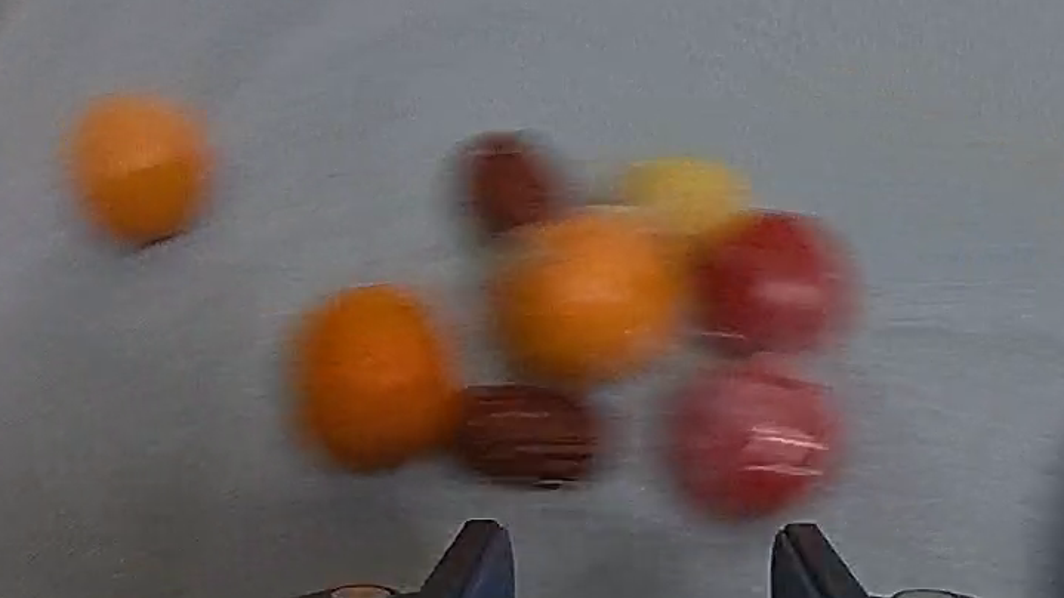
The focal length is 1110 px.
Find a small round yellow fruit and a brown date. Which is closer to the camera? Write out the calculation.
Small round yellow fruit: at (693, 197), depth: about 24.5 cm
Brown date: at (536, 438), depth: about 21.7 cm
Compare the depths: 21.7 < 24.5
Answer: brown date
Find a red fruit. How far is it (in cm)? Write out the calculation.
Location: (751, 438)
Edges: (668, 440), (836, 440)
Apparent size = 836 - 668 = 168 px
Physical size: about 3.3 cm
Distance = focal length * physical size / apparent size = 1110 * 3.3 / 168 = 21.8 cm
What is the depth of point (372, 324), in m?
0.212
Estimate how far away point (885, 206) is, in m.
0.271
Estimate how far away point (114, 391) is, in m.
0.232
